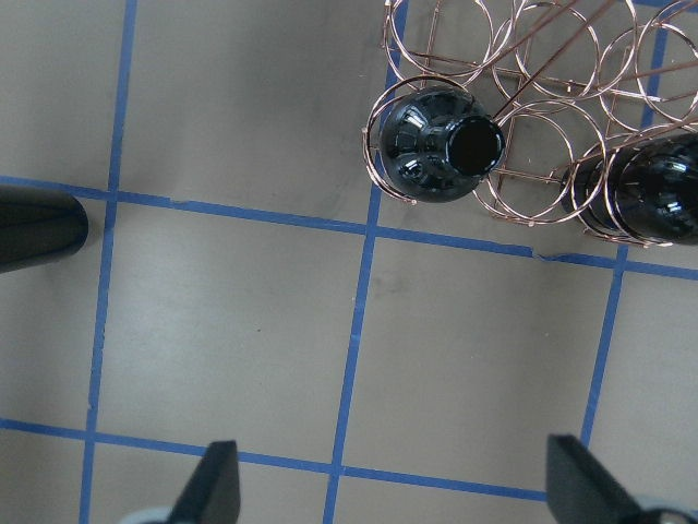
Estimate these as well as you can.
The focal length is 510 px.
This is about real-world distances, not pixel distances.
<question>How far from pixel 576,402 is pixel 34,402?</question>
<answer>about 20.9 inches</answer>
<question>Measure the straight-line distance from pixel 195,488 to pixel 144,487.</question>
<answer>about 18.1 inches</answer>
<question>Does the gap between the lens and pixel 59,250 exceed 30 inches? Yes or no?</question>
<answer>no</answer>
